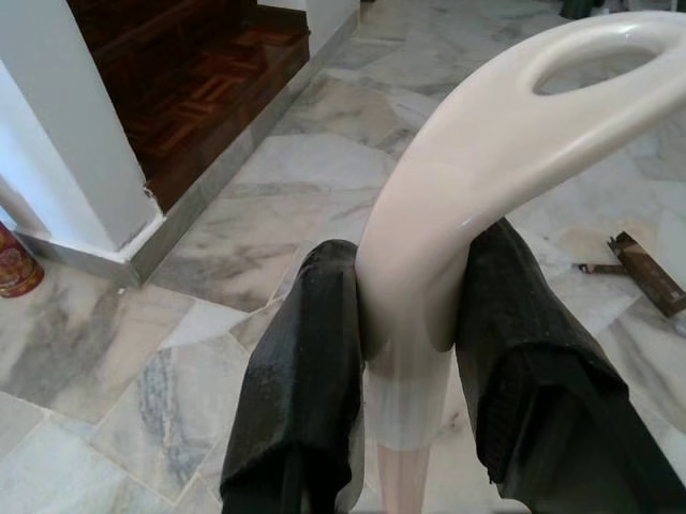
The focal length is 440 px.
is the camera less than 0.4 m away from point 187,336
No.
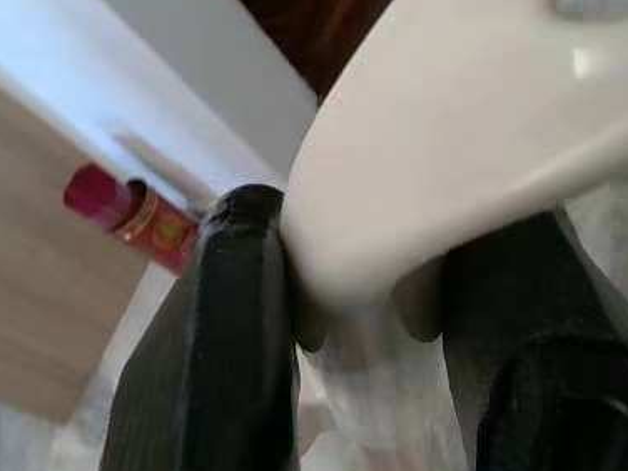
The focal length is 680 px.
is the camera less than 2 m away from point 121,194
Yes.
